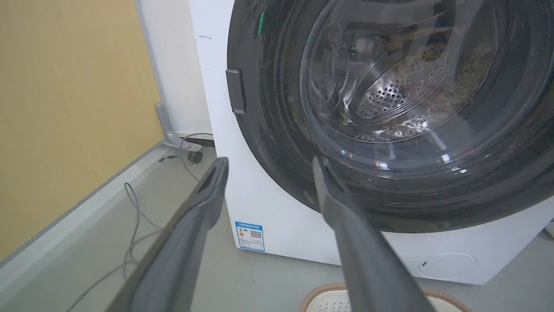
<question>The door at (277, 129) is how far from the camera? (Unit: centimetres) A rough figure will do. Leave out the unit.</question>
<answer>33</answer>
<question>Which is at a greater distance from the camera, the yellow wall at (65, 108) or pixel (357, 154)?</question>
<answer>yellow wall at (65, 108)</answer>
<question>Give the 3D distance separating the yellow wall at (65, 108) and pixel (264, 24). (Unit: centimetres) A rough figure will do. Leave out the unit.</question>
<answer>71</answer>
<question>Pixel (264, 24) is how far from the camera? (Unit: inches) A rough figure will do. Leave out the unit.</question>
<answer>10</answer>
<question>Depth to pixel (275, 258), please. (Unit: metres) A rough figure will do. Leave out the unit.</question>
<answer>0.57</answer>
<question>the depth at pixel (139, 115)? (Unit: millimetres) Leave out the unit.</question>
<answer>866</answer>
